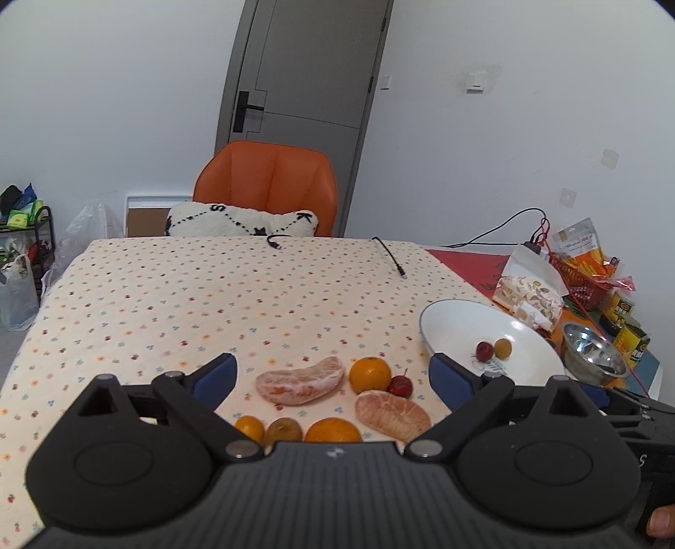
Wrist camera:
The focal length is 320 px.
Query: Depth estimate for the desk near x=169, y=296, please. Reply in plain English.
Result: From the viewpoint of this photo, the desk near x=169, y=296 is 365 millimeters away.
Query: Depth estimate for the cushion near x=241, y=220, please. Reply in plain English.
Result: From the viewpoint of this photo, the cushion near x=241, y=220 is 918 millimeters away.
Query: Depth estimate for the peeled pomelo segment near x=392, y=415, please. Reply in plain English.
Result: From the viewpoint of this photo, the peeled pomelo segment near x=392, y=415 is 246 millimeters away.
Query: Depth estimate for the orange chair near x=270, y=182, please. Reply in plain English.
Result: From the viewpoint of this photo, the orange chair near x=270, y=182 is 1020 millimeters away.
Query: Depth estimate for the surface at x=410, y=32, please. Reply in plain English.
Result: From the viewpoint of this photo, the surface at x=410, y=32 is 1320 millimeters away.
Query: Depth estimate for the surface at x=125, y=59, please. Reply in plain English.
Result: From the viewpoint of this photo, the surface at x=125, y=59 is 1046 millimeters away.
